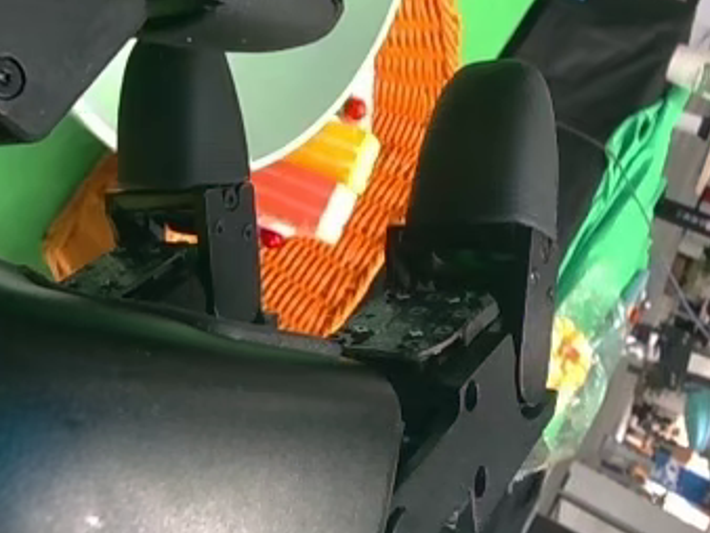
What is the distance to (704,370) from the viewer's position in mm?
1198

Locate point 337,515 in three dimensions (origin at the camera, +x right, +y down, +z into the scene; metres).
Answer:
(-0.002, 0.022, 0.075)

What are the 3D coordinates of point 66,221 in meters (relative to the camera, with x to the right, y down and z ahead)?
(-0.129, -0.021, 0.372)

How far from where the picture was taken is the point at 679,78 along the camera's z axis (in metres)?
1.20

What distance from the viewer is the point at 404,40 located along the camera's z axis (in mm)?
518

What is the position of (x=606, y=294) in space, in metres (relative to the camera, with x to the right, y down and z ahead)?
(0.346, 0.038, 1.112)

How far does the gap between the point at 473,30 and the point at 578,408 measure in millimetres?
558

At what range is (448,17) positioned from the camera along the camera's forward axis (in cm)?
50.1

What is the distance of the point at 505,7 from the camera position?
78.5cm

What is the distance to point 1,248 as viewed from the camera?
36.6cm

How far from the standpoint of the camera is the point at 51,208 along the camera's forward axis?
38.1 cm

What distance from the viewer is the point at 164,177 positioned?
0.449 ft

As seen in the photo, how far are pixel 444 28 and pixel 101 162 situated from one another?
23.5cm

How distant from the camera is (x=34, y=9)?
7.0 cm
